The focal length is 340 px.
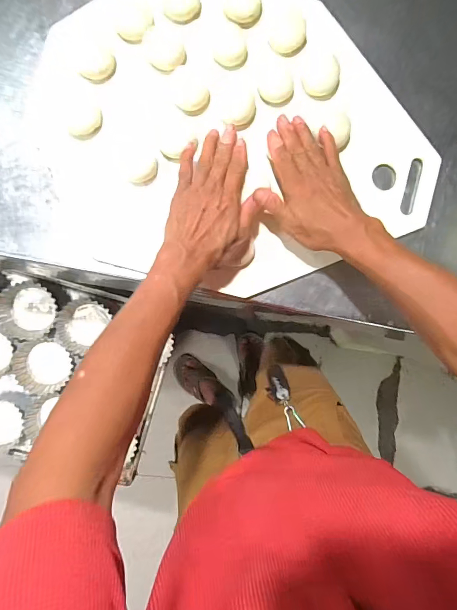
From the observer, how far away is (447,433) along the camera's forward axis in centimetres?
128.7

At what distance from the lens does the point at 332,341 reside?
1274mm

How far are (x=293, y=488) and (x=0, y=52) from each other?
61.5cm

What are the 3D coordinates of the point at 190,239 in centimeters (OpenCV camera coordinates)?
(-4.1, -7.1, 37.3)

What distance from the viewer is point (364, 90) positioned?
0.455 m

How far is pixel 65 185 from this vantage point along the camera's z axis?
43.3 centimetres

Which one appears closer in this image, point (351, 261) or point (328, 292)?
point (351, 261)

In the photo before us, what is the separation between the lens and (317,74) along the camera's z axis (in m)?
0.447

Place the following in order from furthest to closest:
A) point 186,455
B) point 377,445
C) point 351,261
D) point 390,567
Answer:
point 377,445 → point 186,455 → point 351,261 → point 390,567

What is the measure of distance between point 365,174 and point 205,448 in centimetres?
54.3

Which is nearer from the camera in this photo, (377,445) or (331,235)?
(331,235)

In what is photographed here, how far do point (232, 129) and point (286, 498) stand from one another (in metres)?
0.409

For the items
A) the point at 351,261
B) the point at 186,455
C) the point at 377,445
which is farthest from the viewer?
the point at 377,445

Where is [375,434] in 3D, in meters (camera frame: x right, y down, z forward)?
(0.555, 0.489, 1.301)

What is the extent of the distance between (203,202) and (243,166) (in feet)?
0.226

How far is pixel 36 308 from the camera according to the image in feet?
2.043

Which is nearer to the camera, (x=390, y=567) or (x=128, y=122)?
(x=390, y=567)

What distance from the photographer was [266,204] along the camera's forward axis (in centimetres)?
40.4

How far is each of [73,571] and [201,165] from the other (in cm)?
37.9

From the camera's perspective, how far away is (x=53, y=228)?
0.436 metres

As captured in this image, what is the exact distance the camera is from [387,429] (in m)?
1.313

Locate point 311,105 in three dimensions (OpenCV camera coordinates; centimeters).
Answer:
(10.7, -25.9, 44.8)

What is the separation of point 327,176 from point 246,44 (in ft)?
0.680
